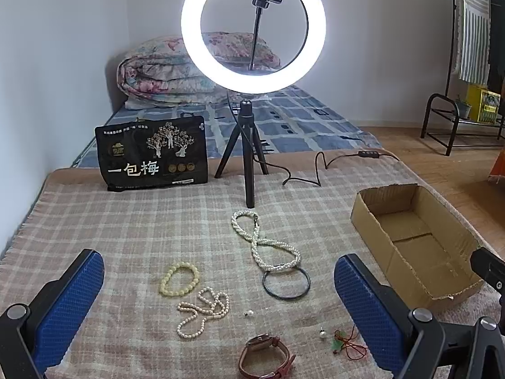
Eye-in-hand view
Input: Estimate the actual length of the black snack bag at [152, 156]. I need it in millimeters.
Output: Somewhere around 238 mm.
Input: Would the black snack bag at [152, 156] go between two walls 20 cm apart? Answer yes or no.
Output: yes
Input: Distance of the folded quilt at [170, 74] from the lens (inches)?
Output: Roughly 46.4 in.
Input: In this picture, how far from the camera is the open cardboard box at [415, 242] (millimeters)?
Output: I'd say 401 mm.
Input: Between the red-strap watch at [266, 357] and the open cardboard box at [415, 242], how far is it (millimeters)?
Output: Approximately 342 mm.
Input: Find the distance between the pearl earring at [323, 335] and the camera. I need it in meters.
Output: Estimated at 0.286 m.
